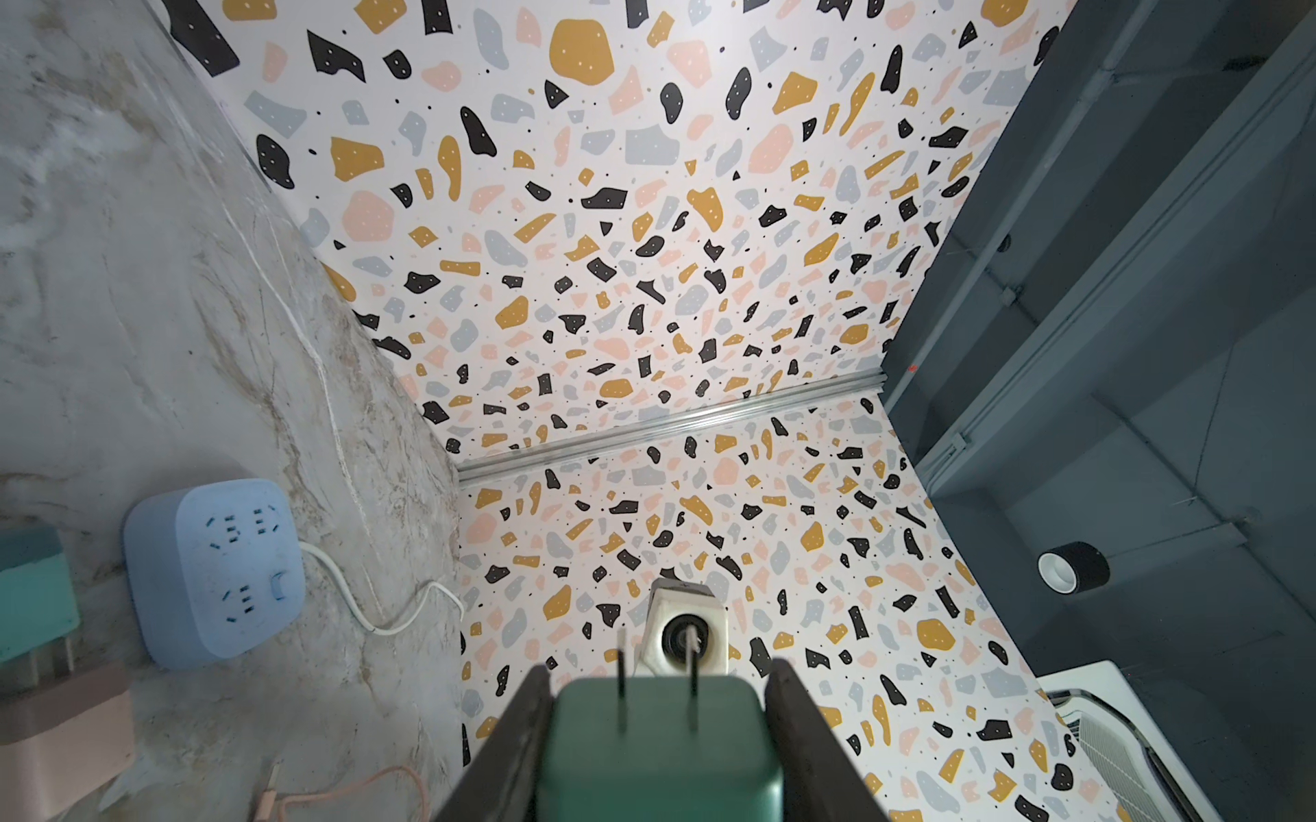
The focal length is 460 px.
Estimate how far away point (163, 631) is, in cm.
24.2
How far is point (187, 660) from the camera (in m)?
0.251
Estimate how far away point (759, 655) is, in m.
0.799
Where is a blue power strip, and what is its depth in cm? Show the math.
Pixel: (214, 570)
Edge pixels: (197, 486), (234, 656)
Apparent span = √((234 − 197)² + (656 − 486)²) = 174 px
Real span ≈ 9.4 cm
Depth = focal length × real span / apparent span = 460 × 9.4 / 174 = 24.9 cm
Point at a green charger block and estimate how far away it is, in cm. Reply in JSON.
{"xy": [658, 740], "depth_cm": 7.9}
